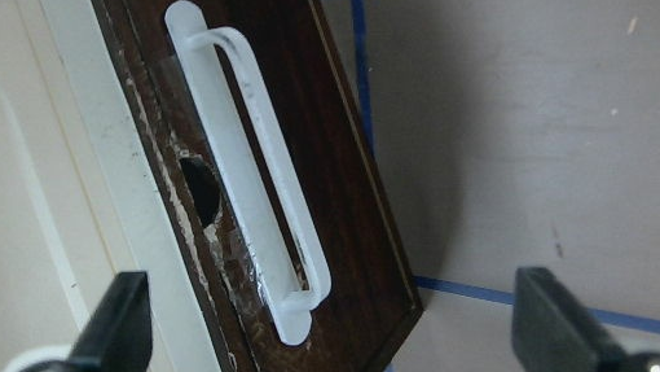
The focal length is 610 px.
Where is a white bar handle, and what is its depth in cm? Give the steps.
Pixel: (290, 302)
Edges: (200, 10), (310, 327)
Apparent size = sqrt((310 - 200)**2 + (327 - 10)**2) = 336 px
Real size ~ 19.6 cm
Depth = focal length * real size / apparent size = 610 * 19.6 / 336 = 35.6 cm
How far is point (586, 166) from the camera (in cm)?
39.1
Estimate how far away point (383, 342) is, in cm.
42.8
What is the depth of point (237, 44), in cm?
31.6
